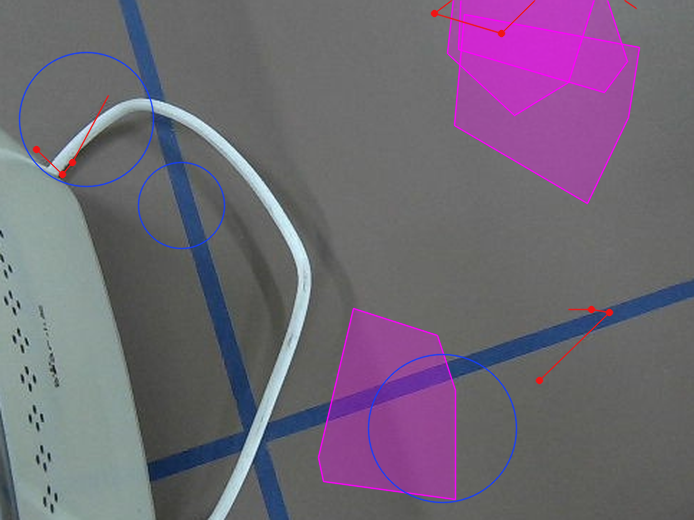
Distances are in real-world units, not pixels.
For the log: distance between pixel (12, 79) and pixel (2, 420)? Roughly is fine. 275 millimetres
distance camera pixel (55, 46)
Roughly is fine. 412 millimetres
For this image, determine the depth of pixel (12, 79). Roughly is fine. 407 millimetres
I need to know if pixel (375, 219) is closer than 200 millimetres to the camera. no
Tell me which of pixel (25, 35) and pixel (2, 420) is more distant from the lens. pixel (25, 35)
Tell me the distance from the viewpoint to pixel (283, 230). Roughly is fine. 368 millimetres
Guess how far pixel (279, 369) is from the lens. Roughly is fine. 360 millimetres
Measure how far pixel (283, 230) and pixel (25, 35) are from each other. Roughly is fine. 207 millimetres
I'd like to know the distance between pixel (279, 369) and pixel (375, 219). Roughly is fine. 107 millimetres
